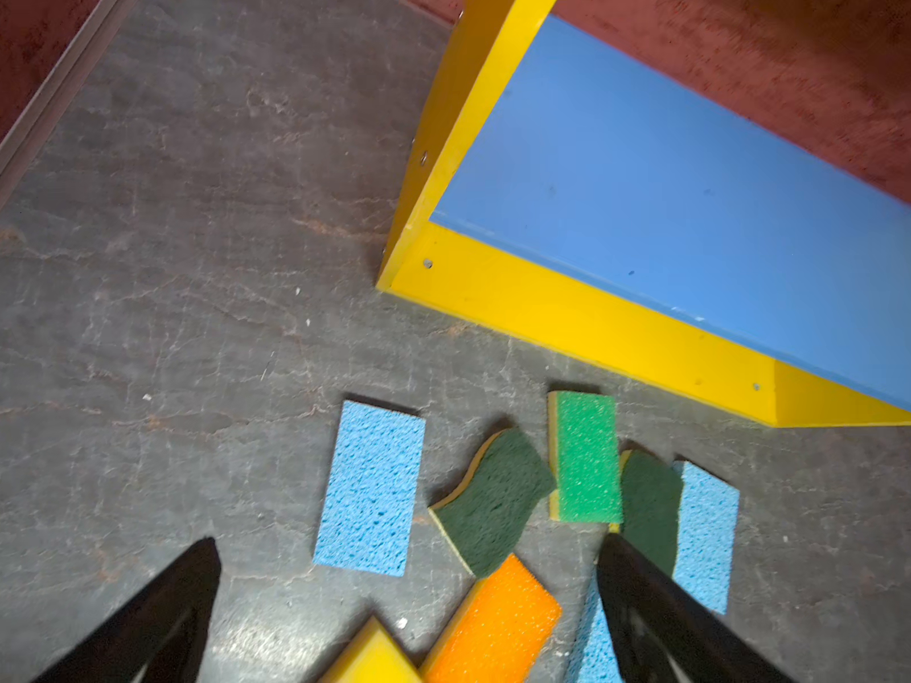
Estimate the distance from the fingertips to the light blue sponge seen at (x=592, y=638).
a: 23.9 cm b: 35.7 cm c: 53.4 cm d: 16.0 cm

b

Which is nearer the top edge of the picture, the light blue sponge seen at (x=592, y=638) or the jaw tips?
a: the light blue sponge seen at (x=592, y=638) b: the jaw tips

b

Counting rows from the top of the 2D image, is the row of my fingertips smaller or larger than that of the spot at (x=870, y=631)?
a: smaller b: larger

a

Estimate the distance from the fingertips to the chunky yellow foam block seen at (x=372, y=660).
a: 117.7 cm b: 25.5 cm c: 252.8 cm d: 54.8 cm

b

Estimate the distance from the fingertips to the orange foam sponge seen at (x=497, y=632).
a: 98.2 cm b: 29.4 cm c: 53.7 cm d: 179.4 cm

b

